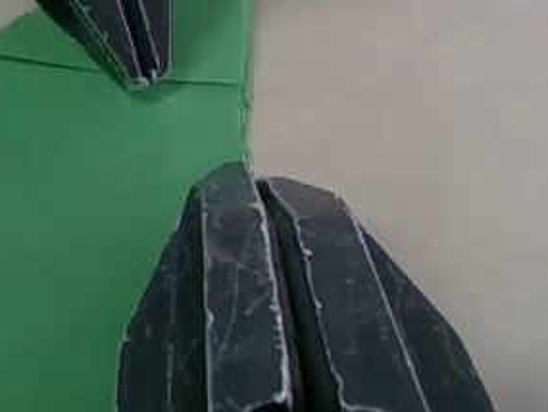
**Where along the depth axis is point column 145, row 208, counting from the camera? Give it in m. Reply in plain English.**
The camera is separated from point column 145, row 208 by 0.105 m.

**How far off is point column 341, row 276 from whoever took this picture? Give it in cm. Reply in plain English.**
From where the picture was taken, point column 341, row 276 is about 7.3 cm away.

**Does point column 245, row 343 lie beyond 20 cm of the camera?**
no

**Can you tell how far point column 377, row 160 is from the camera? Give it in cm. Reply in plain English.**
The camera is separated from point column 377, row 160 by 11.4 cm.

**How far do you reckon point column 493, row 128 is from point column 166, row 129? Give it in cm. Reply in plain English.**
The actual distance between point column 493, row 128 and point column 166, row 129 is close to 5.0 cm.

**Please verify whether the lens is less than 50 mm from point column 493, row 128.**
no

